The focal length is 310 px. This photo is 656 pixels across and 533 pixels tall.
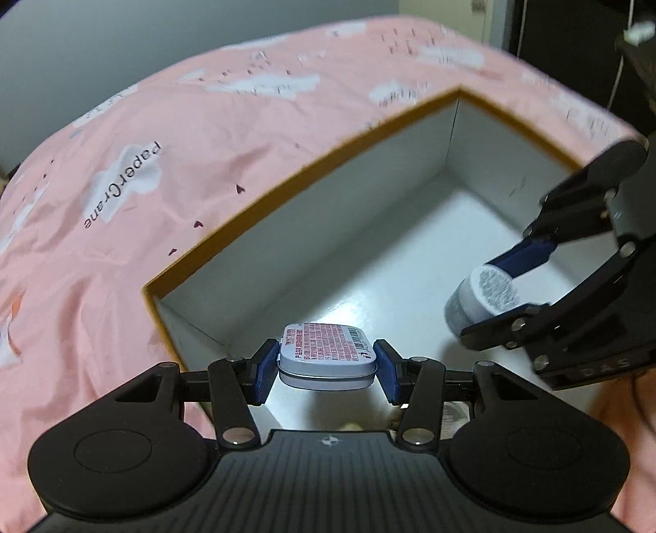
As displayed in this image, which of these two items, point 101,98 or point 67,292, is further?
point 101,98

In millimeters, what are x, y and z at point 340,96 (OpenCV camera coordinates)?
(19, -331, 503)

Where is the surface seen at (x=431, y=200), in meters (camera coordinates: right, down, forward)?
(0.105, -0.077, 0.300)

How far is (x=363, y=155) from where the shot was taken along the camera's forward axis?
0.208 meters

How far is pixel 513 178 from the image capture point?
0.792 feet

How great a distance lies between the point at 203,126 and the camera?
0.381 meters

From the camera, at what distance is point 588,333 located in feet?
0.258

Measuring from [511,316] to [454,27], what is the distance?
7.855ft

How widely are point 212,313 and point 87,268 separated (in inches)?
8.07

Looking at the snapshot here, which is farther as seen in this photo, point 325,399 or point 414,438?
point 325,399

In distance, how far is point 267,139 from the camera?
1.259 feet

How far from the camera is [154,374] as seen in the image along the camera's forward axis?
79 mm

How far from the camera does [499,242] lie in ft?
0.893

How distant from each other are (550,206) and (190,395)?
0.205m

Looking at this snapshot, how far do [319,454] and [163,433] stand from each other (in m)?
0.036

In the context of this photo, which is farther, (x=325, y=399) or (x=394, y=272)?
(x=394, y=272)

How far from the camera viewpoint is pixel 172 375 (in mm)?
82
